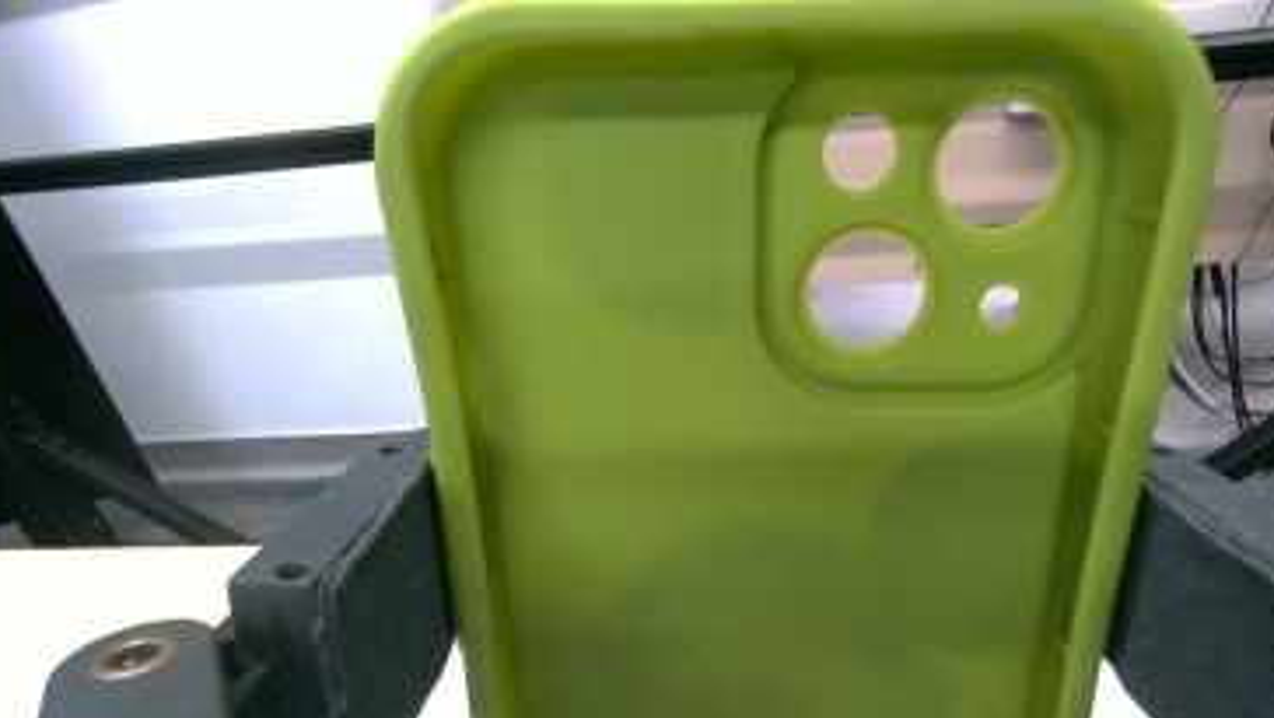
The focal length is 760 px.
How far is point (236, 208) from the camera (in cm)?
131.4
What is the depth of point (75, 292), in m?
1.43
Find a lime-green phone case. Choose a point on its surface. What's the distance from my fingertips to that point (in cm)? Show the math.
Where the fingertips would meet: pixel (755, 464), depth ≈ 11.2 cm
Lime-green phone case: pixel (785, 523), depth ≈ 8.3 cm
Ahead = object depth − fingertip depth = 8.3 − 11.2 = -2.9 cm
Right of the fingertips ≈ 0.1 cm
Down from the fingertips ≈ 0.5 cm
Distance = √(ahead² + right² + down²) = √((-2.9)² + 0.1² + 0.5²) = 2.9 cm
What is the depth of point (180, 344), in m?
1.47
